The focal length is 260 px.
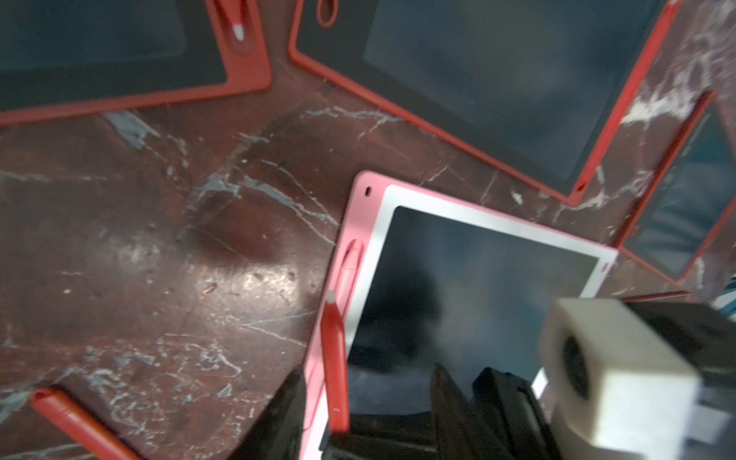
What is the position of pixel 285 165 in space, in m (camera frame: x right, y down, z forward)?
(-0.035, -0.026, 0.112)

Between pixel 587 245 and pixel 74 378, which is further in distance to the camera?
pixel 587 245

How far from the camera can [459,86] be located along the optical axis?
12.8cm

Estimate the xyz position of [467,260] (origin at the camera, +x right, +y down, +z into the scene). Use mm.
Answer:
(67, 19, 171)

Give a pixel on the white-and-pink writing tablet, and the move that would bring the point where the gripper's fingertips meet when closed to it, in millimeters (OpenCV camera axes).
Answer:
[360, 223], offset (-3, -53, 35)

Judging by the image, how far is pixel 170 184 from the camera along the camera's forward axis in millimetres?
98

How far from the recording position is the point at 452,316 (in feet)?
0.604

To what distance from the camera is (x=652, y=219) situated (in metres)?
0.258

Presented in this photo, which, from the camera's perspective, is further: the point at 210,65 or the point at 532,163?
the point at 532,163

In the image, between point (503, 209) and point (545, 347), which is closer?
point (545, 347)

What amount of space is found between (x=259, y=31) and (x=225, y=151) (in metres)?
0.042

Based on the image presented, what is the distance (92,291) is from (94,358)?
3.0cm

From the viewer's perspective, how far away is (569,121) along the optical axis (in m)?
0.166

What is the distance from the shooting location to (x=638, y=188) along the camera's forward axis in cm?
23.5

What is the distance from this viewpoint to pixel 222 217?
4.28 inches

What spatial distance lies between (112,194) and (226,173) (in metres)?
0.038

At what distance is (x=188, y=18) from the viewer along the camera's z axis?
0.270 feet

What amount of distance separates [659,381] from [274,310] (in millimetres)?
138
